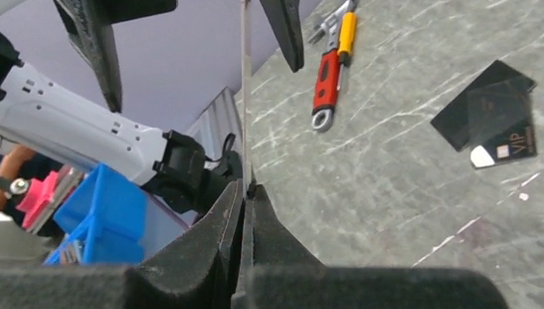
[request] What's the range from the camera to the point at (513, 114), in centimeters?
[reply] 39.1 cm
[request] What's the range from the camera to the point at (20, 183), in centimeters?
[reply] 142.1 cm
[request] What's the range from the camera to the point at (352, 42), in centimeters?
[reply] 62.1 cm
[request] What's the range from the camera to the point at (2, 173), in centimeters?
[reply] 145.8 cm
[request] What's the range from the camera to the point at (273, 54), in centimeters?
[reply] 79.4 cm
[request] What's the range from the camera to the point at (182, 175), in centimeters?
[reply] 55.4 cm
